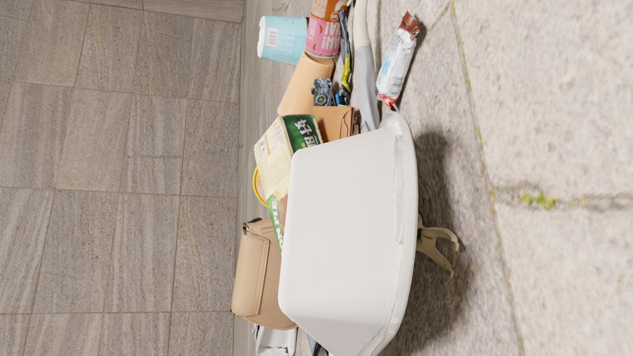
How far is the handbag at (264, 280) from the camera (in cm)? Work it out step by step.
Edge pixels: (255, 218), (280, 330)
Physical size ~ 20.5 cm
Size in the image = sqrt((280 - 255)**2 + (330 - 218)**2) = 115 px
Focal length ~ 450 px
Distance from the camera = focal length * physical size / size in the image = 450 * 20.5 / 115 = 80.2 cm
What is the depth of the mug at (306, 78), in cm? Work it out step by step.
Edge pixels: (307, 53), (279, 115)
Physical size ~ 12.2 cm
Size in the image = sqrt((307 - 279)**2 + (115 - 53)**2) = 68 px
Distance from the camera = focal length * physical size / size in the image = 450 * 12.2 / 68 = 80.7 cm
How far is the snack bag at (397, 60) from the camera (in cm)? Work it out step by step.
Edge pixels: (412, 15), (383, 102)
Physical size ~ 10.0 cm
Size in the image = sqrt((412 - 383)**2 + (102 - 15)**2) = 92 px
Distance from the camera = focal length * physical size / size in the image = 450 * 10.0 / 92 = 48.9 cm
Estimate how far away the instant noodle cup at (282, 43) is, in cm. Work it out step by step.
Edge pixels: (258, 40), (305, 40)
Physical size ~ 9.4 cm
Size in the image = 305 - 258 = 47 px
Distance from the camera = focal length * physical size / size in the image = 450 * 9.4 / 47 = 90.0 cm
